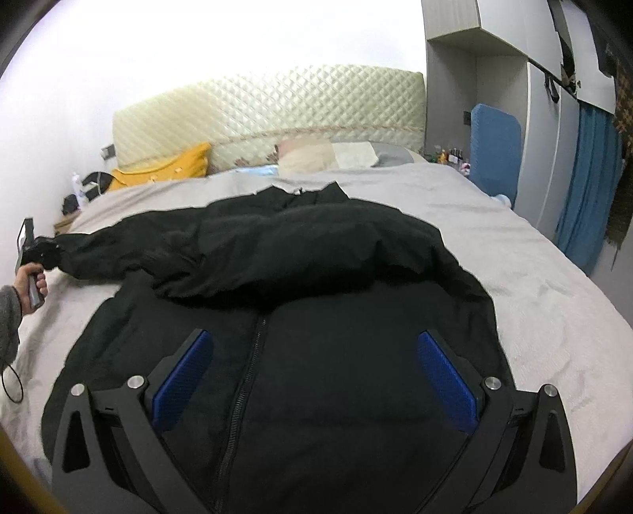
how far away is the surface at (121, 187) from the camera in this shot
0.896 m

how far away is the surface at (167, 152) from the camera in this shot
1.029 m

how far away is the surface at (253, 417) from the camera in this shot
0.169 m

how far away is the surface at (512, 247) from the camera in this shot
0.420 m

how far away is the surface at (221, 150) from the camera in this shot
1.073 m

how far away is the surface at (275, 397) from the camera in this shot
0.185 m

